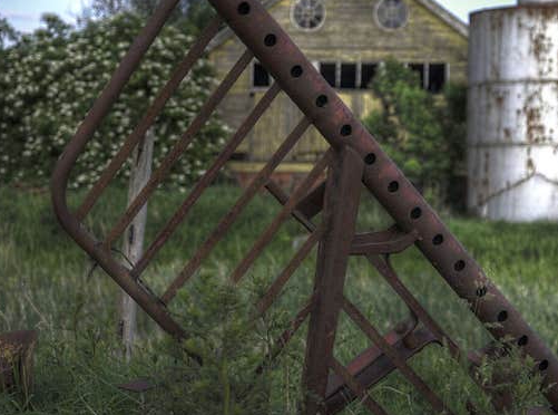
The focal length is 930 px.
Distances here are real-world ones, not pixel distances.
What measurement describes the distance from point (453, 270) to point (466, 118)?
652 inches

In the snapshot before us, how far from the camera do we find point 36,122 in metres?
18.9

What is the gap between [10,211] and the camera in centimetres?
1315

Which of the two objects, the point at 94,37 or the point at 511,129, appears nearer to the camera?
the point at 511,129

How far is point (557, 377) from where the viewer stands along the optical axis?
2.95 metres

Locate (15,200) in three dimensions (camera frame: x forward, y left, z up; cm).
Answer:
(1415, 388, 11)

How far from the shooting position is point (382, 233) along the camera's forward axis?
279cm

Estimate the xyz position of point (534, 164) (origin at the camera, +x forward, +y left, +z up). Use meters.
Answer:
(15.64, -4.34, 0.73)

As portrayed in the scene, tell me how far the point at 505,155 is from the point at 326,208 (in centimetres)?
1392

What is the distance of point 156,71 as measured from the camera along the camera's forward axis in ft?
60.2

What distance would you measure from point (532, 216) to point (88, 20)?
34.0ft

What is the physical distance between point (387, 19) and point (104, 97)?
18.2 metres

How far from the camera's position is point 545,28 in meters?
15.7

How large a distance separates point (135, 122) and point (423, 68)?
6450 millimetres

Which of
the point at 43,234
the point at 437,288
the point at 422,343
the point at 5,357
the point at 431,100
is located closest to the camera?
the point at 422,343

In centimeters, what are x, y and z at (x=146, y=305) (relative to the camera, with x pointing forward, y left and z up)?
(266, 37, -27)

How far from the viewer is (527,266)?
417 inches

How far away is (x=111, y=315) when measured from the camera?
6.26 metres

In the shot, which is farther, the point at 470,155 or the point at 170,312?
the point at 470,155

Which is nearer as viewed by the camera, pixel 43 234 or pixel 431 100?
pixel 43 234

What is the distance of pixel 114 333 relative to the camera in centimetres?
442

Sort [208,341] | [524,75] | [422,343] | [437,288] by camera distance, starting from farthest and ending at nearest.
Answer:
1. [524,75]
2. [437,288]
3. [422,343]
4. [208,341]

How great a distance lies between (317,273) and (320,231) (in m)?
0.12
